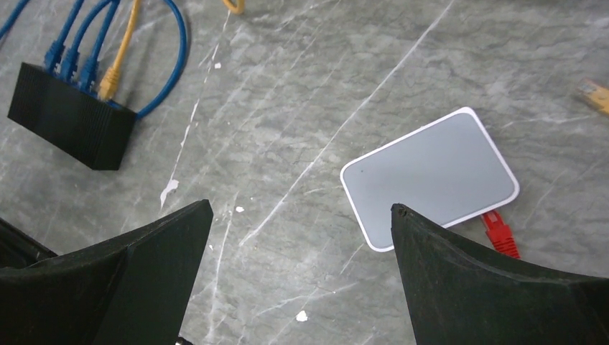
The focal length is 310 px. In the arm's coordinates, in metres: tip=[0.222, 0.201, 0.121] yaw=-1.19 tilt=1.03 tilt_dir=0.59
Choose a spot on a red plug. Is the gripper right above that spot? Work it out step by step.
Red plug: at (498, 229)
Going straight down, the gripper lands at: (349, 210)
Gap right in the picture ≈ 0.102 m
Gap up in the picture ≈ -0.012 m
Picture right, in the arm's axes = (cos(yaw), sin(yaw)) = (cos(-1.19), sin(-1.19)) = (0.372, -0.928)
Picture up, in the arm's axes = (-sin(yaw), cos(yaw)) = (0.928, 0.372)
Move = gap right × picture right + gap up × picture up = 0.102 × (0.372, -0.928) + (-0.012) × (0.928, 0.372) = (0.027, -0.099) m
New position = tip + move = (0.222, 0.201) + (0.027, -0.099) = (0.249, 0.102) m
Distance to move = √(0.027² + (-0.099)²) = 0.103 m
Lined up (within 0.02 m)? 0.103 ≥ 0.02, so no
